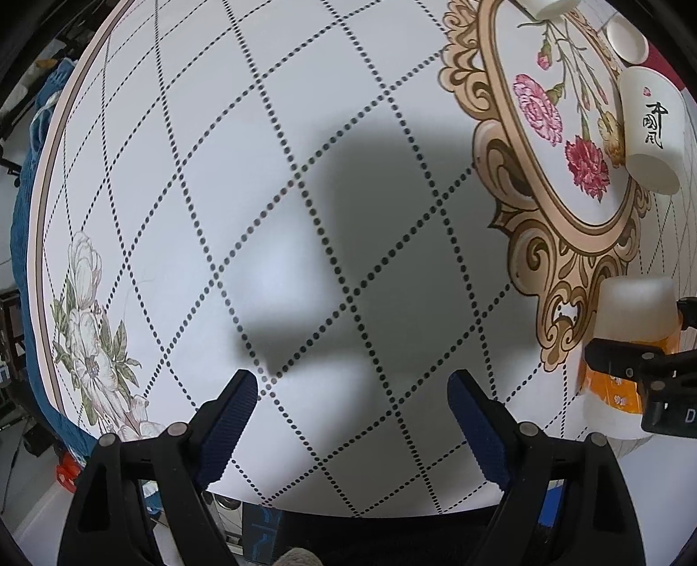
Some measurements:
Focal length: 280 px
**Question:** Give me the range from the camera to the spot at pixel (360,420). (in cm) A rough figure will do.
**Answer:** 27 centimetres

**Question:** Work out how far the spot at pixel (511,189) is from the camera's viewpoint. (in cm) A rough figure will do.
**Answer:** 24 centimetres

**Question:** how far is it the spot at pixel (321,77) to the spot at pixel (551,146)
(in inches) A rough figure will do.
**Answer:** 11 inches

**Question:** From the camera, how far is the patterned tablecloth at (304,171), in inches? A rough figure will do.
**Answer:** 9 inches

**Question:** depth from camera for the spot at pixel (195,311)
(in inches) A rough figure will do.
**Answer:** 10 inches

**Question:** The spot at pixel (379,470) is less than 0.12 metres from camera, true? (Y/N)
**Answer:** N

